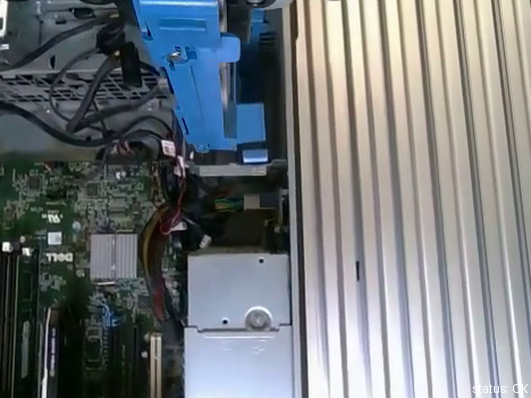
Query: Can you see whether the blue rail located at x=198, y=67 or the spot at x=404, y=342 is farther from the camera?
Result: The spot at x=404, y=342
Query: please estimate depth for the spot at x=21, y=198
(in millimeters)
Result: 428 millimeters
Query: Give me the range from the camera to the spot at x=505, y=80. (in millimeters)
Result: 489 millimeters
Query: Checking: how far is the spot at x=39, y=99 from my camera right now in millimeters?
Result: 420 millimeters
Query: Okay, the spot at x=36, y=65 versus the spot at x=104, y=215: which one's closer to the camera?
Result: The spot at x=36, y=65
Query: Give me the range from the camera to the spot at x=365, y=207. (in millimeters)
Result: 469 millimeters
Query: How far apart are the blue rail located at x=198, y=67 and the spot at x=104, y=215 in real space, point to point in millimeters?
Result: 329 millimeters
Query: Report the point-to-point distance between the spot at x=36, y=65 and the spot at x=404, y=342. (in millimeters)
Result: 427 millimeters
